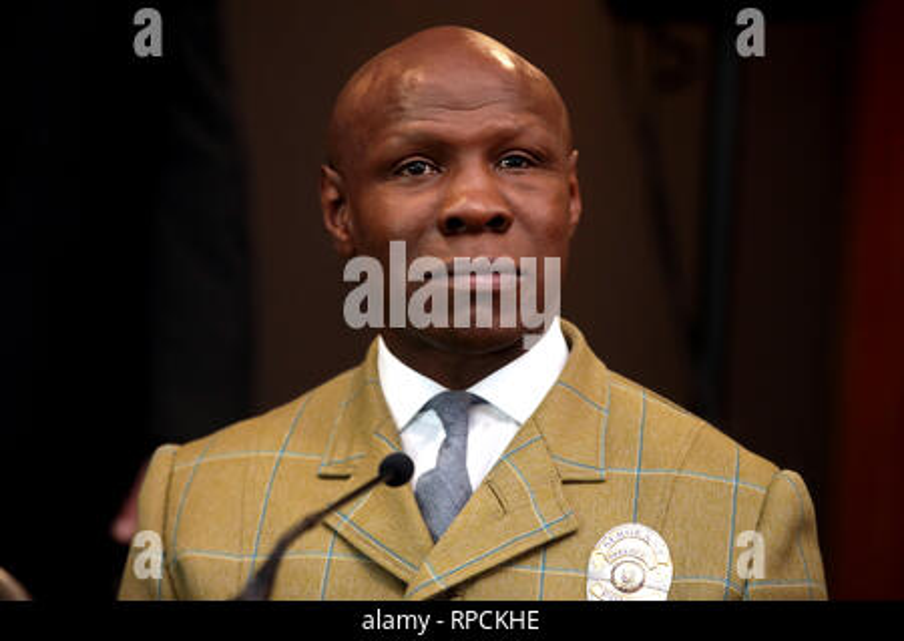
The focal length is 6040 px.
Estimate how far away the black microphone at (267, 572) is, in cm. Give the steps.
Opposite edges: (233, 600), (407, 455)
Real size across the line of sight: about 13.6 cm
Size in the image = sqrt((407 - 233)^2 + (600 - 455)^2) = 226 px
Distance = focal length * real size / size in the image = 6040 * 13.6 / 226 = 363.5 cm
